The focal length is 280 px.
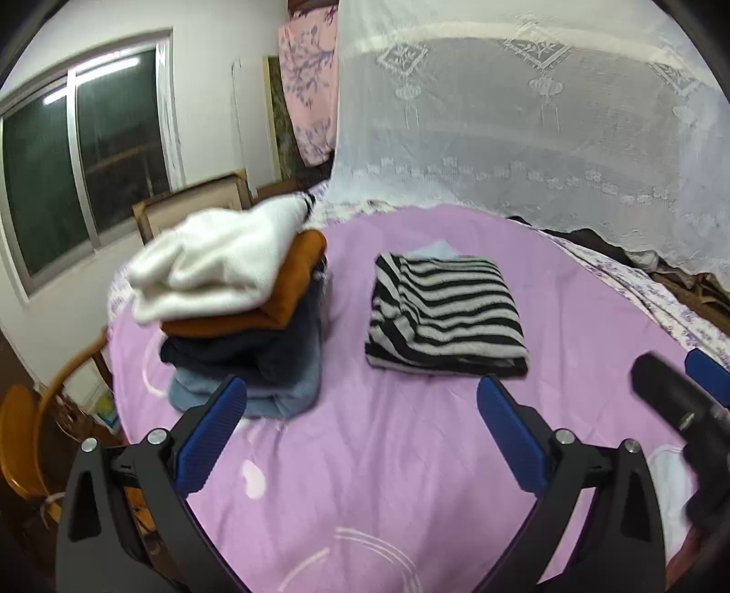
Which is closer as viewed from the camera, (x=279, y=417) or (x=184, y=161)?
(x=279, y=417)

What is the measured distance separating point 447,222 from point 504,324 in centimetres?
45.6

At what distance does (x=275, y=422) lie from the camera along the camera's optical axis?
27.0cm

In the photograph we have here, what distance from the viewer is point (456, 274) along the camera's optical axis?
1.291 ft

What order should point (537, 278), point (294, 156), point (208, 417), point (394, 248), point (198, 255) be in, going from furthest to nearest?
1. point (294, 156)
2. point (394, 248)
3. point (537, 278)
4. point (198, 255)
5. point (208, 417)

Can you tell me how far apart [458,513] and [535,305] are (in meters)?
0.35

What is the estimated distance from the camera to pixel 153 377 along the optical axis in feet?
1.02

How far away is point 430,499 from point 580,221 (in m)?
0.79

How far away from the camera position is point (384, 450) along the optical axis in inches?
9.40

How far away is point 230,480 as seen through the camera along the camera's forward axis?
209 mm

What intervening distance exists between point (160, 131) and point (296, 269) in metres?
1.52

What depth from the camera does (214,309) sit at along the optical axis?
0.668 feet

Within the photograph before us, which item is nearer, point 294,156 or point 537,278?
point 537,278

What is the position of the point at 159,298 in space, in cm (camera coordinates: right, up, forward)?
(-18.6, 0.0, 21.0)

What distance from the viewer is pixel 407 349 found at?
29.7 cm

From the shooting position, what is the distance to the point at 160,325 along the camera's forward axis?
22.6 cm

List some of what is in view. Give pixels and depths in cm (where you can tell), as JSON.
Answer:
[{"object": "striped sweater", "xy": [443, 315], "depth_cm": 35.8}, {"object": "pale blue cloth", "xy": [436, 250], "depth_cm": 55.8}, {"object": "wooden chair", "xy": [28, 438]}, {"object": "white lace net", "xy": [525, 128]}, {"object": "purple bed cover", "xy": [411, 479], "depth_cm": 21.1}, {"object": "dark window", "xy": [86, 155]}]

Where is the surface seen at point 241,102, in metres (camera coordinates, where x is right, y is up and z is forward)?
(-0.659, 1.074, 1.154)
